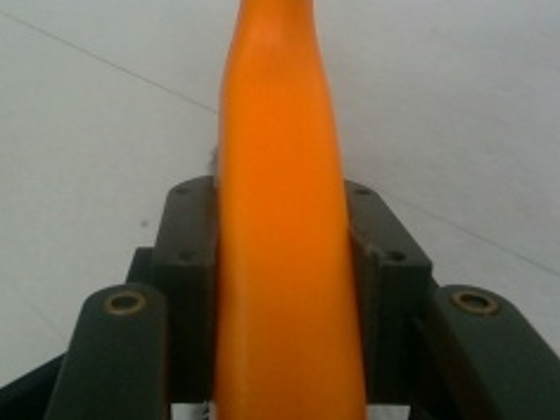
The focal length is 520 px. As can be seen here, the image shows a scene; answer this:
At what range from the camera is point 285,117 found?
9.7 cm

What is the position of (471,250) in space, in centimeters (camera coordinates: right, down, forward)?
(5.1, 1.1, 14.7)

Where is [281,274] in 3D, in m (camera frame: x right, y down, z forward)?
(0.000, 0.010, 0.082)

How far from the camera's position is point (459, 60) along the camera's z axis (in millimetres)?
174

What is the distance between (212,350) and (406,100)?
4.75 inches

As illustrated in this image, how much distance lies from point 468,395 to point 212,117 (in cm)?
14.5

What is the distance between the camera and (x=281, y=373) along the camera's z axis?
2.96 inches

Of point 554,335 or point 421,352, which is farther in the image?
point 554,335

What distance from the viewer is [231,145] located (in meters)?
0.095

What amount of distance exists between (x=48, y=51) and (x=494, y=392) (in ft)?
0.764

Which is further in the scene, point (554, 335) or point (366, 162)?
point (366, 162)

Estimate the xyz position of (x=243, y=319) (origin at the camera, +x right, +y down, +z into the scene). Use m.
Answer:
(-0.006, 0.017, 0.079)

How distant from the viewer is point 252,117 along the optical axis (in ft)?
0.320

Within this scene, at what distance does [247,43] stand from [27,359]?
0.406 feet

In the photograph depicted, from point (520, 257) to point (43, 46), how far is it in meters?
0.213

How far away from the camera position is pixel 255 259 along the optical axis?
83mm

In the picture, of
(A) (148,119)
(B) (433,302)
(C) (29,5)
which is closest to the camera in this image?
(B) (433,302)

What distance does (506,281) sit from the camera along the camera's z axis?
14.1 centimetres

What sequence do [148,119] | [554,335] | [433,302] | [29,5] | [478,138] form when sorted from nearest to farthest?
[433,302]
[554,335]
[478,138]
[148,119]
[29,5]

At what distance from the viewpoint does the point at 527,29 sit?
0.569ft

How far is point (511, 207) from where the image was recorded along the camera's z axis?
15.0 centimetres

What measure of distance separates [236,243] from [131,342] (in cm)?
2.8

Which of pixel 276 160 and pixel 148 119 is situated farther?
pixel 148 119
